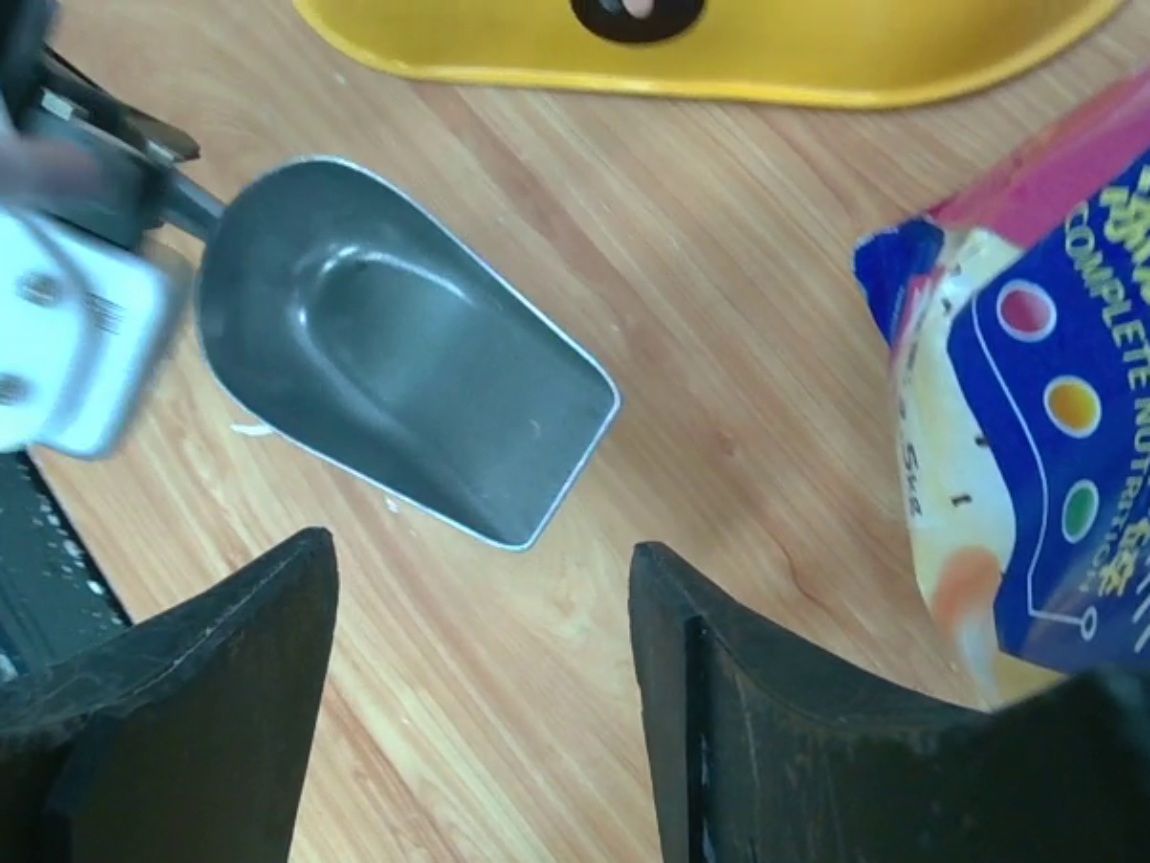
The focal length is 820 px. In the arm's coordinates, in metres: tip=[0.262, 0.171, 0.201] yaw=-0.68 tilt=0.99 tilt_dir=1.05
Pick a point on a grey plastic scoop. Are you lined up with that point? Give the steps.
Grey plastic scoop: at (387, 354)
Where the gripper would land, going straight down: (611, 540)
Gap right in the picture: about -0.066 m
Gap up in the picture: about 0.065 m
Picture right, in the arm's axes = (cos(yaw), sin(yaw)) = (cos(-0.68), sin(-0.68)) = (0.778, -0.629)
Picture up, in the arm's axes = (-sin(yaw), cos(yaw)) = (0.629, 0.778)
Move = gap right * picture right + gap up * picture up = -0.066 * (0.778, -0.629) + 0.065 * (0.629, 0.778) = (-0.010, 0.092) m
Goal = tip + move = (0.262, 0.171) + (-0.010, 0.092) = (0.252, 0.263) m
Length of the move = sqrt((-0.010)^2 + 0.092^2) = 0.093 m
Lined up (within 0.02 m)? 0.093 >= 0.02, so no
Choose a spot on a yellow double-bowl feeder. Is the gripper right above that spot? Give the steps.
Yellow double-bowl feeder: at (798, 52)
Where the gripper would land, going straight down: (611, 540)
Gap right in the picture: about 0.076 m
Gap up in the picture: about 0.178 m
Picture right, in the arm's axes = (cos(yaw), sin(yaw)) = (cos(-0.68), sin(-0.68)) = (0.778, -0.629)
Picture up, in the arm's axes = (-sin(yaw), cos(yaw)) = (0.629, 0.778)
Move = gap right * picture right + gap up * picture up = 0.076 * (0.778, -0.629) + 0.178 * (0.629, 0.778) = (0.171, 0.091) m
Goal = tip + move = (0.262, 0.171) + (0.171, 0.091) = (0.433, 0.262) m
Length of the move = sqrt(0.171^2 + 0.091^2) = 0.194 m
Lined up (within 0.02 m)? 0.194 >= 0.02, so no
